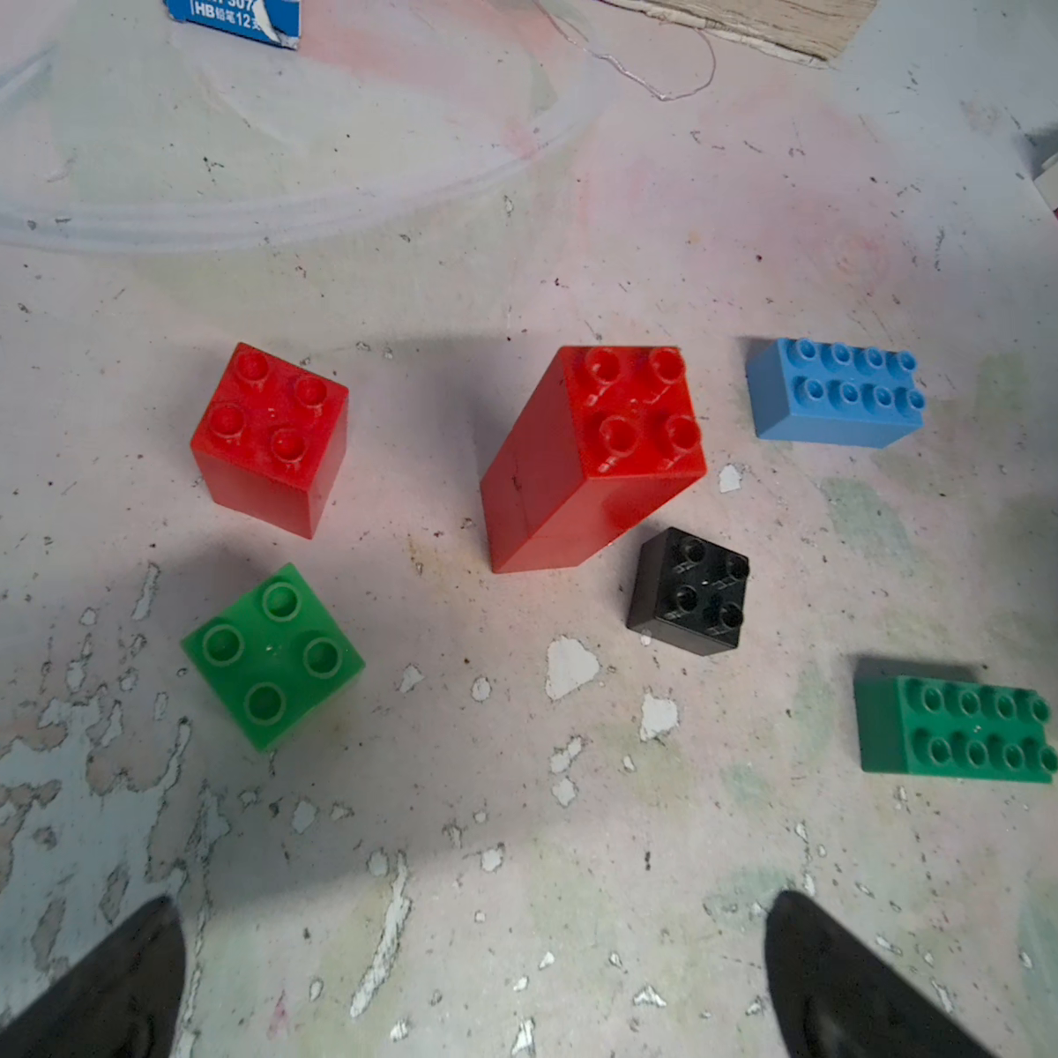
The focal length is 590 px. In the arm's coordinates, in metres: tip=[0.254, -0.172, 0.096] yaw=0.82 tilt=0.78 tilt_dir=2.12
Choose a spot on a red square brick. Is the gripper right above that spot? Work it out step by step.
Red square brick: at (271, 437)
Where the gripper would land: (398, 829)
Error right in the image ~ -0.042 m
Error up in the image ~ 0.095 m
Image right, in the arm's axes = (cos(yaw), sin(yaw)) = (cos(0.82), sin(0.82)) = (0.682, 0.731)
Image up, in the arm's axes = (-sin(yaw), cos(yaw)) = (-0.731, 0.682)
Move = error right * image right + error up * image up = -0.042 * (0.682, 0.731) + 0.095 * (-0.731, 0.682) = (-0.098, 0.034) m
New position = tip + move = (0.254, -0.172) + (-0.098, 0.034) = (0.156, -0.138) m
Distance to move = sqrt((-0.098)**2 + 0.034**2) = 0.104 m
Lined up (within 0.02 m)? 0.104 >= 0.02, so no
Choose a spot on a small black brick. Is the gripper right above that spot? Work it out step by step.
Small black brick: at (688, 591)
Where the gripper would land: (398, 829)
Error right in the image ~ 0.089 m
Error up in the image ~ 0.066 m
Image right, in the arm's axes = (cos(yaw), sin(yaw)) = (cos(0.82), sin(0.82)) = (0.682, 0.731)
Image up, in the arm's axes = (-sin(yaw), cos(yaw)) = (-0.731, 0.682)
Move = error right * image right + error up * image up = 0.089 * (0.682, 0.731) + 0.066 * (-0.731, 0.682) = (0.012, 0.110) m
New position = tip + move = (0.254, -0.172) + (0.012, 0.110) = (0.266, -0.062) m
Distance to move = sqrt(0.012**2 + 0.110**2) = 0.111 m
Lined up (within 0.02 m)? 0.111 >= 0.02, so no
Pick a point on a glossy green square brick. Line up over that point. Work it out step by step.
Glossy green square brick: at (273, 656)
Where the gripper would land: (398, 829)
Error right in the image ~ -0.037 m
Error up in the image ~ 0.041 m
Image right, in the arm's axes = (cos(yaw), sin(yaw)) = (cos(0.82), sin(0.82)) = (0.682, 0.731)
Image up, in the arm's axes = (-sin(yaw), cos(yaw)) = (-0.731, 0.682)
Move = error right * image right + error up * image up = -0.037 * (0.682, 0.731) + 0.041 * (-0.731, 0.682) = (-0.055, 0.001) m
New position = tip + move = (0.254, -0.172) + (-0.055, 0.001) = (0.199, -0.171) m
Distance to move = sqrt((-0.055)**2 + 0.001**2) = 0.055 m
Lined up to begin with (within 0.02 m)? 0.055 >= 0.02, so no
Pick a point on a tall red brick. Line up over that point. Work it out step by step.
Tall red brick: at (590, 459)
Where the gripper would land: (398, 829)
Error right in the image ~ 0.029 m
Error up in the image ~ 0.079 m
Image right, in the arm's axes = (cos(yaw), sin(yaw)) = (cos(0.82), sin(0.82)) = (0.682, 0.731)
Image up, in the arm's axes = (-sin(yaw), cos(yaw)) = (-0.731, 0.682)
Move = error right * image right + error up * image up = 0.029 * (0.682, 0.731) + 0.079 * (-0.731, 0.682) = (-0.038, 0.075) m
New position = tip + move = (0.254, -0.172) + (-0.038, 0.075) = (0.216, -0.097) m
Distance to move = sqrt((-0.038)**2 + 0.075**2) = 0.084 m
Lined up to begin with (within 0.02 m)? 0.084 >= 0.02, so no
